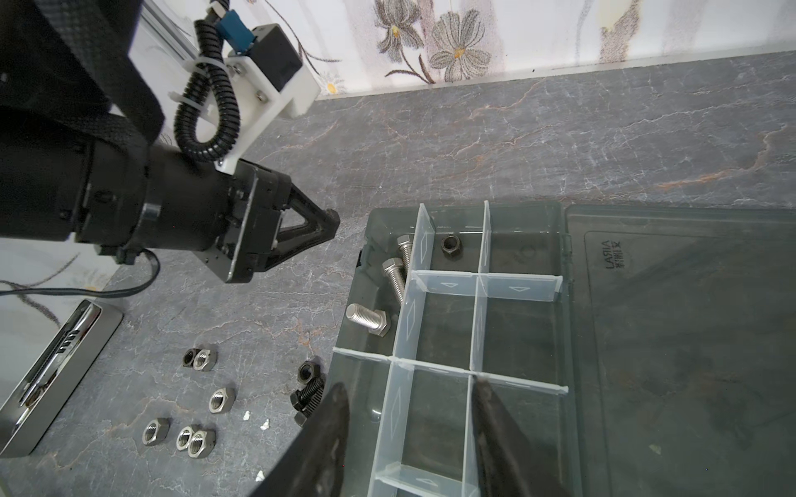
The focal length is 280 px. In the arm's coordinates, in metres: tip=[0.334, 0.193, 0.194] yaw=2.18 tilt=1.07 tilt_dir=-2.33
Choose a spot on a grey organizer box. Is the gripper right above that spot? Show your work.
Grey organizer box: pixel (410, 432)
Going straight down, the gripper lands at: (479, 422)
Error right in the image ~ -0.061 m
Error up in the image ~ -0.006 m
Image right, in the arm's axes = (cos(yaw), sin(yaw)) = (cos(2.18), sin(2.18)) = (-0.572, 0.820)
Image up, in the arm's axes = (-sin(yaw), cos(yaw)) = (-0.820, -0.572)
Move = error right * image right + error up * image up = -0.061 * (-0.572, 0.820) + (-0.006) * (-0.820, -0.572) = (0.040, -0.047) m
Goal = tip + move = (0.334, 0.193) + (0.040, -0.047) = (0.374, 0.146) m
Distance to move = sqrt(0.040**2 + (-0.047)**2) = 0.062 m
Lined up (within 0.02 m)? 0.062 >= 0.02, so no
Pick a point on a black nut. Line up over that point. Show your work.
Black nut: pixel (452, 244)
Going straight down, the gripper lands at: (479, 422)
Error right in the image ~ -0.006 m
Error up in the image ~ 0.163 m
Image right, in the arm's axes = (cos(yaw), sin(yaw)) = (cos(2.18), sin(2.18)) = (-0.572, 0.820)
Image up, in the arm's axes = (-sin(yaw), cos(yaw)) = (-0.820, -0.572)
Move = error right * image right + error up * image up = -0.006 * (-0.572, 0.820) + 0.163 * (-0.820, -0.572) = (-0.130, -0.098) m
Goal = tip + move = (0.334, 0.193) + (-0.130, -0.098) = (0.204, 0.095) m
Distance to move = sqrt((-0.130)**2 + (-0.098)**2) = 0.163 m
Lined up before the move (within 0.02 m)? 0.163 >= 0.02, so no
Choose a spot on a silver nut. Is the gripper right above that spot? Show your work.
Silver nut: pixel (156, 430)
Going straight down, the gripper lands at: (479, 422)
Error right in the image ~ -0.381 m
Error up in the image ~ -0.006 m
Image right, in the arm's axes = (cos(yaw), sin(yaw)) = (cos(2.18), sin(2.18)) = (-0.572, 0.820)
Image up, in the arm's axes = (-sin(yaw), cos(yaw)) = (-0.820, -0.572)
Move = error right * image right + error up * image up = -0.381 * (-0.572, 0.820) + (-0.006) * (-0.820, -0.572) = (0.223, -0.309) m
Goal = tip + move = (0.334, 0.193) + (0.223, -0.309) = (0.557, -0.116) m
Distance to move = sqrt(0.223**2 + (-0.309)**2) = 0.381 m
Lined up (within 0.02 m)? 0.381 >= 0.02, so no
